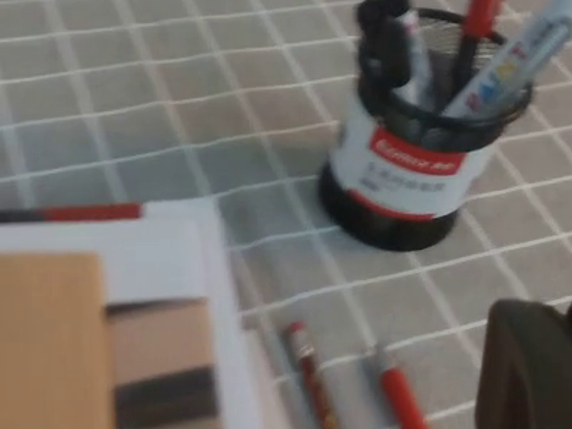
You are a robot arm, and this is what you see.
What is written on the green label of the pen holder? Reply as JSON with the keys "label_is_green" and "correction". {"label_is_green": false, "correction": "The label on the pen holder is white and red, not green."}
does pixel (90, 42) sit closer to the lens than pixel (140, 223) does Nope
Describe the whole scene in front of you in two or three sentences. A black mesh cup with markers in it stands on a grey surface with a grid of white lines. Two slim, partly red writing tools lie in front of it, and on the left there are white, tan and dark flat items. The picture is somewhat blurry, and a dark shape shows at the lower right edge.
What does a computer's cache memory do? It keeps frequently used data close to the processor so it can be reached faster.
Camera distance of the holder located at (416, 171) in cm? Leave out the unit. 44
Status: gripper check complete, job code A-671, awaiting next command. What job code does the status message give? The job code is A-671.
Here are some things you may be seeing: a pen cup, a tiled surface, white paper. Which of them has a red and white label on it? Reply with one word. Cup
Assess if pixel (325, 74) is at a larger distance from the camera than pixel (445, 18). Yep
